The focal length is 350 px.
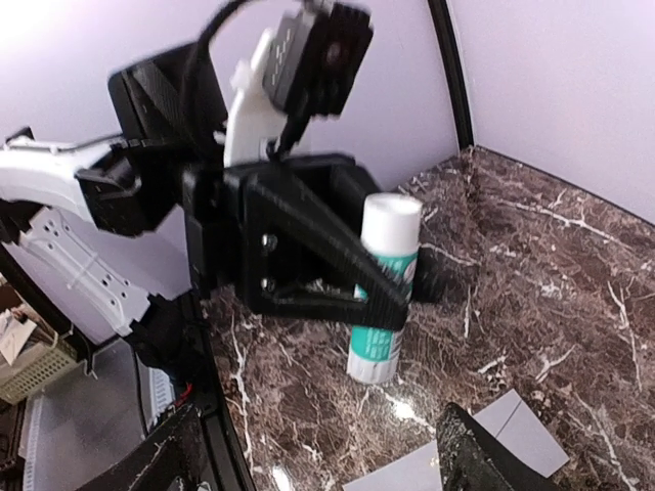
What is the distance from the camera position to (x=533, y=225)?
1.660 feet

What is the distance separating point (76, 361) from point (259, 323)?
0.460 meters

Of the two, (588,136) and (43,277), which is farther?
(43,277)

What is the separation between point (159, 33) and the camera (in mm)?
455

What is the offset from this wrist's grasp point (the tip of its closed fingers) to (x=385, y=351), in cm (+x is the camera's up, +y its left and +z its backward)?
(0.8, -2.8, -4.6)

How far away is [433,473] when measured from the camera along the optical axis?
0.298 meters

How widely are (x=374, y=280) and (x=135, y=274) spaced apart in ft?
2.072

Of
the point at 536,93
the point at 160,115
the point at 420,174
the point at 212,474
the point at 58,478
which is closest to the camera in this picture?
the point at 160,115

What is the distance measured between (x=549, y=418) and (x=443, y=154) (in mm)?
665

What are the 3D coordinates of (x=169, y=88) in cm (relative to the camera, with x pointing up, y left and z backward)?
(9.2, 8.6, -17.8)

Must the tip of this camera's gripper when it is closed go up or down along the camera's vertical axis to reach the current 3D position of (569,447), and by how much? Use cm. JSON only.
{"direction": "down", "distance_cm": 15.6}

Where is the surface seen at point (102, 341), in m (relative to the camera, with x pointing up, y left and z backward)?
(-0.208, 0.471, -0.651)

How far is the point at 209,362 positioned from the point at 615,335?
1.925 feet

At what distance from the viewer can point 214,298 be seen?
64.9cm

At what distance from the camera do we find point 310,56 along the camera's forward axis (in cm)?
12.6

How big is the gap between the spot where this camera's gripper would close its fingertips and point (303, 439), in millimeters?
339

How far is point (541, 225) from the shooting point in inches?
19.68

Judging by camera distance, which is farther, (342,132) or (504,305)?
(342,132)

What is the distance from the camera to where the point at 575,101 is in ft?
1.536

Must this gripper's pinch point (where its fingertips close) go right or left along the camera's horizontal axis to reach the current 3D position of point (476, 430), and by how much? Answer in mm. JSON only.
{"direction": "right", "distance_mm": 39}

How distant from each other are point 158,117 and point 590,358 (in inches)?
19.20

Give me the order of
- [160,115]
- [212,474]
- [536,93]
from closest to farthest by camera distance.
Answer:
[160,115] → [212,474] → [536,93]

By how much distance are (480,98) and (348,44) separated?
2.328 feet

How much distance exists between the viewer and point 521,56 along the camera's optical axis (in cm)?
52.4

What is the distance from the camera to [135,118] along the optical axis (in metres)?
0.197

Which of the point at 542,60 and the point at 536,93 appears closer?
the point at 542,60

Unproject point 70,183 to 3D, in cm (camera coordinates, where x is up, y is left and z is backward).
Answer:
(5.2, 20.4, -23.6)
